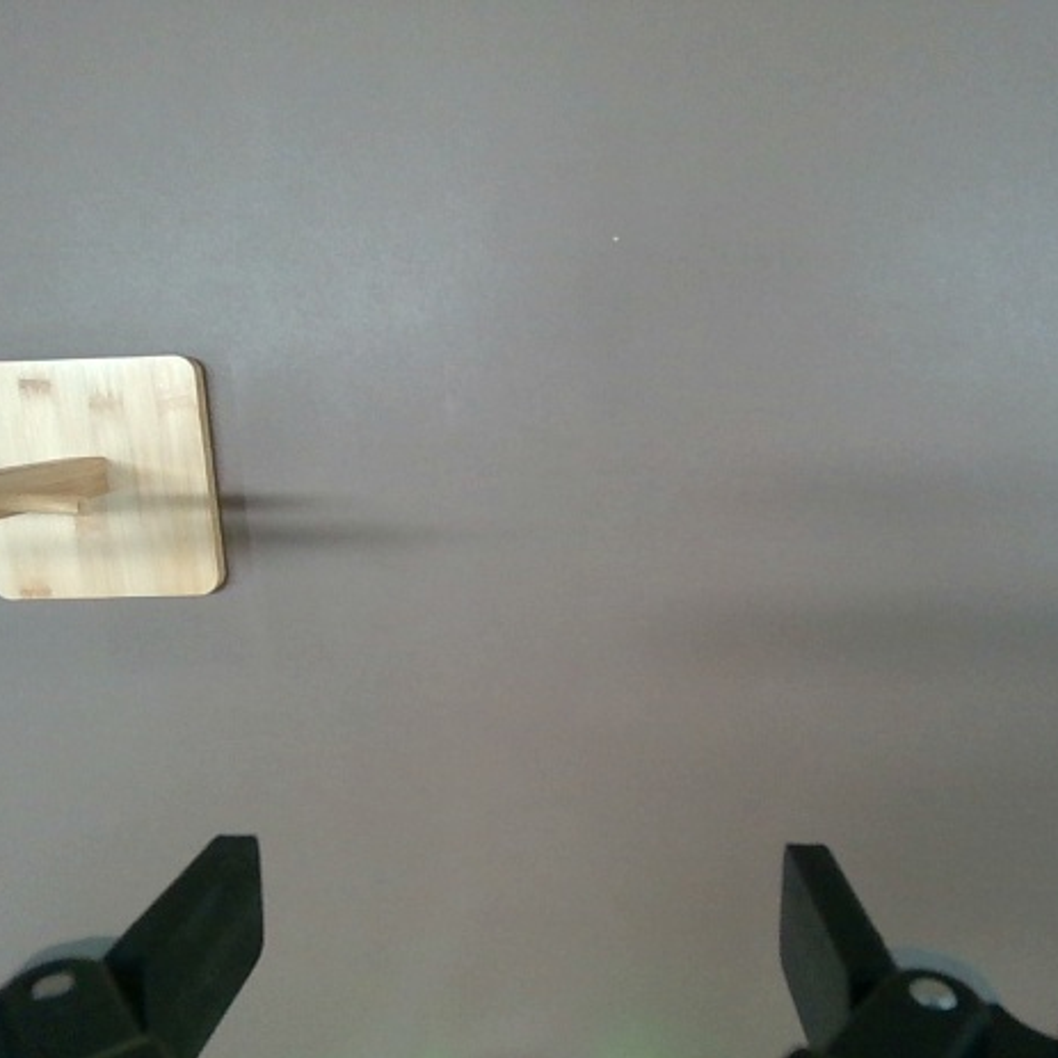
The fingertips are 0.441m off the table.
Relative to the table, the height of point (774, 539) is 0.000m.
